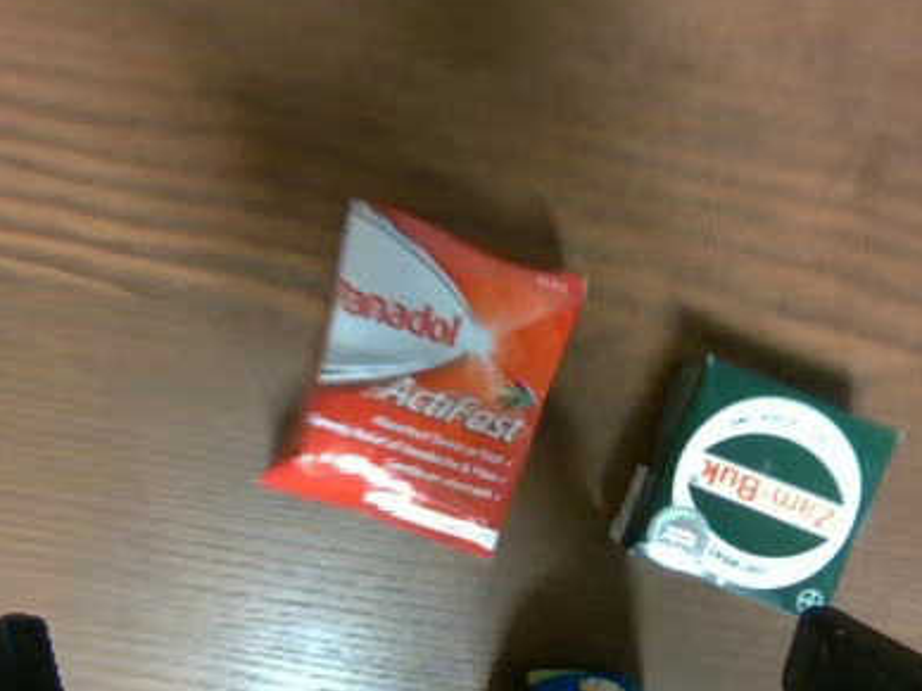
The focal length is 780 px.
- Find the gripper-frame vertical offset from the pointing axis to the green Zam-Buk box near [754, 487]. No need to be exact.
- down 6 centimeters
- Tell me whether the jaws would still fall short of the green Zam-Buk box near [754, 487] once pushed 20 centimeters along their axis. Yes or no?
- no
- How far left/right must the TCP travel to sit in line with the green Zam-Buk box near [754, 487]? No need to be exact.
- right 10 centimeters
